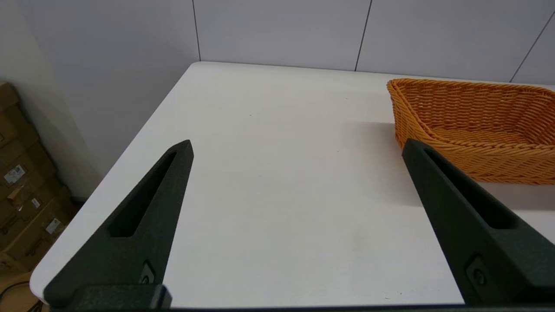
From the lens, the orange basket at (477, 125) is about 51.2 centimeters away.
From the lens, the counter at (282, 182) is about 39.3 centimeters away.
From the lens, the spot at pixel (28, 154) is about 96.1 centimeters away.
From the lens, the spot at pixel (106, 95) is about 78.7 centimeters away.
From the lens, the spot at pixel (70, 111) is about 83.0 centimeters away.
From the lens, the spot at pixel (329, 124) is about 51.9 centimeters away.
